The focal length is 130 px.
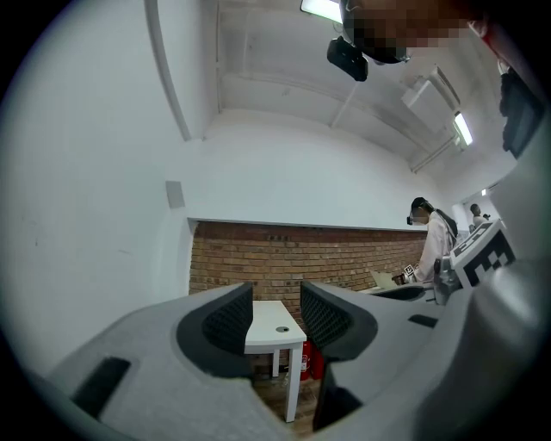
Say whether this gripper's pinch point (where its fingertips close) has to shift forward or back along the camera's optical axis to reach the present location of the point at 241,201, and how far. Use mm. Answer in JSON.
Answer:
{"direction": "forward", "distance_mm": 986}

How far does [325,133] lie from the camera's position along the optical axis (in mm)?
1661

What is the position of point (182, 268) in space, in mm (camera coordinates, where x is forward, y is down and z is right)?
(884, 387, -738)

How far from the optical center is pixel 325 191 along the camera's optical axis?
127.9 centimetres

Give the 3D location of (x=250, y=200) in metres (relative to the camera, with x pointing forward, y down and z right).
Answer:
(1.110, -0.173, -0.216)

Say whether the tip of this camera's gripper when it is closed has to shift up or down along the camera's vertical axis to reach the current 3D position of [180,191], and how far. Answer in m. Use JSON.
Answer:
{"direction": "up", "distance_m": 0.278}

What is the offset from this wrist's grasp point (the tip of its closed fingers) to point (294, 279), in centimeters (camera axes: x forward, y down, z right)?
(99.4, 48.1, 17.1)

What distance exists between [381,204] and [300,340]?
1738 mm

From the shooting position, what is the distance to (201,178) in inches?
43.11

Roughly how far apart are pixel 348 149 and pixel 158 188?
2266 mm

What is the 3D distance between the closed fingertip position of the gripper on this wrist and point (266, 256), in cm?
106.2

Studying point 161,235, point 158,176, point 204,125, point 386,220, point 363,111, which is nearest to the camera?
point 158,176

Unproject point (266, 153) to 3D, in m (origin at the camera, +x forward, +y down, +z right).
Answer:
(1.312, -0.717, -0.091)

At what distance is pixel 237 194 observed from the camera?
3.634 ft

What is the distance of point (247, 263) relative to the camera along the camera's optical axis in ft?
3.56

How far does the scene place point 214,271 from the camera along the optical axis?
101.5 centimetres

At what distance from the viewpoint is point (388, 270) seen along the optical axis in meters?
1.28

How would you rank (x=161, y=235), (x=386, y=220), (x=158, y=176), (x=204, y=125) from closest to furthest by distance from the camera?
(x=158, y=176), (x=161, y=235), (x=204, y=125), (x=386, y=220)

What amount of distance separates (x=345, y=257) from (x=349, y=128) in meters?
2.11

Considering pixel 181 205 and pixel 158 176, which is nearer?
pixel 158 176

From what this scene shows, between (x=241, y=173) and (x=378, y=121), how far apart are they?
2.46m

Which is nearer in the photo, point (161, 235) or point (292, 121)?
point (161, 235)

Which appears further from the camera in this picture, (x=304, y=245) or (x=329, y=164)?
(x=329, y=164)

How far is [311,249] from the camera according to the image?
1.22 metres

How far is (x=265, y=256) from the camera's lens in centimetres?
113.2

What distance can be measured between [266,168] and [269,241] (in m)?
0.72

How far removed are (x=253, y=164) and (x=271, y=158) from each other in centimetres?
21.2
